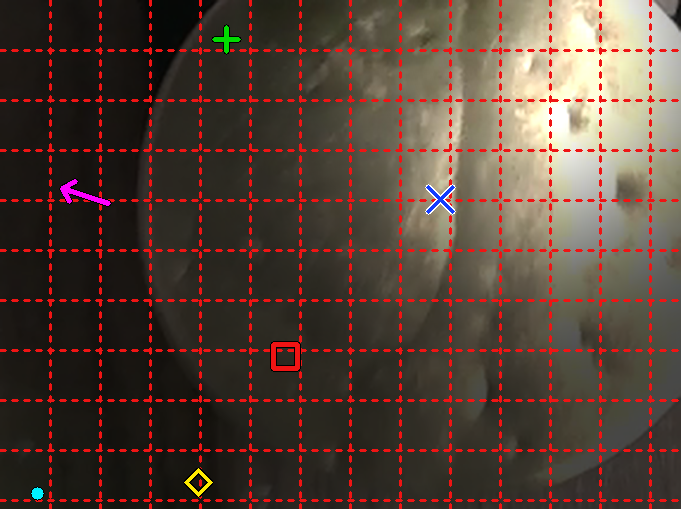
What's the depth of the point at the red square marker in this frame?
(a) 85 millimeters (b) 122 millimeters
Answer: b
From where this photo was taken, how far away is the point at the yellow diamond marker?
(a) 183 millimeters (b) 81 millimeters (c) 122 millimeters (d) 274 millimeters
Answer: a
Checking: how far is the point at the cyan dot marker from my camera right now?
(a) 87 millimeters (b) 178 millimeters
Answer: b
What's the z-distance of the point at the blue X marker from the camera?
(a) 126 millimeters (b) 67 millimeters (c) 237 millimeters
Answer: a
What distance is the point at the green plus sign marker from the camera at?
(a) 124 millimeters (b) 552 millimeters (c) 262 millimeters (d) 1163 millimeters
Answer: a
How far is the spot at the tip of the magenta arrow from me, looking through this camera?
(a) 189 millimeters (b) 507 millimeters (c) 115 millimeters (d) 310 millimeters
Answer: a
